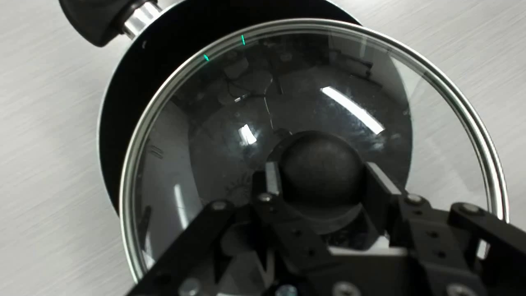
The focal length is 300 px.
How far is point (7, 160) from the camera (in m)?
0.306
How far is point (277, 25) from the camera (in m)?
0.216
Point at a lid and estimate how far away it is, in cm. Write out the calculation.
Position in the image: (296, 77)
Endpoints: (126, 163), (470, 106)
Size in pixels = √((470 - 126)² + (163 - 106)²) = 349 px
Actual size ≈ 23.1 cm
Distance from the camera = focal length × actual size / size in pixels = 300 × 23.1 / 349 = 19.9 cm
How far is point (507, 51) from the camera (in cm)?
37.2
